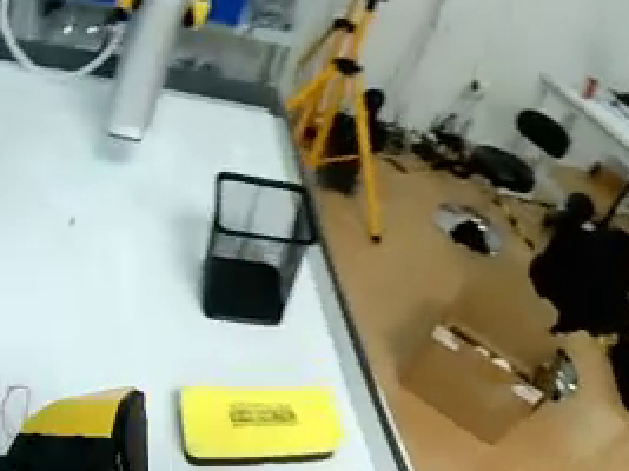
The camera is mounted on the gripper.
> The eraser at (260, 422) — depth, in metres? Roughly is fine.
0.3 m.
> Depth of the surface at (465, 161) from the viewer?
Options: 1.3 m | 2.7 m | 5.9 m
2.7 m
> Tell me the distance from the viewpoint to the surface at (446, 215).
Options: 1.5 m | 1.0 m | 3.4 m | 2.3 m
2.3 m
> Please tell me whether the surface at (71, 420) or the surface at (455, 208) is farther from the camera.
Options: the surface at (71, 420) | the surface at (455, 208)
the surface at (455, 208)
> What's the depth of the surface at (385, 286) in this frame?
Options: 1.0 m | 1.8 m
1.8 m
